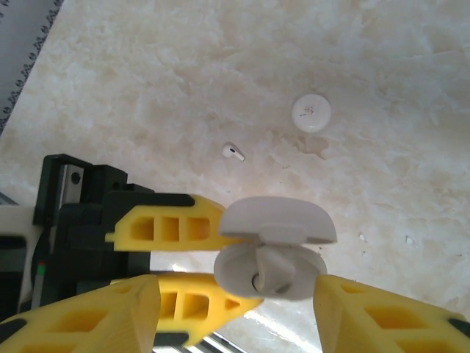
If a background remover erased everything farther away than the nearer of the lid and the flat round white disc, would the lid survive? Answer: Yes.
With only the camera's flash as light, would the lid receive less flash light than the flat round white disc? Answer: No.
Relative to the flat round white disc, is a rightward gripper move in the camera view a move away from or toward it? Answer: Toward.
Which of left or right would make the claim 'the flat round white disc isn't on the gripper's ___' the truth, judging by the camera view? Answer: Left.
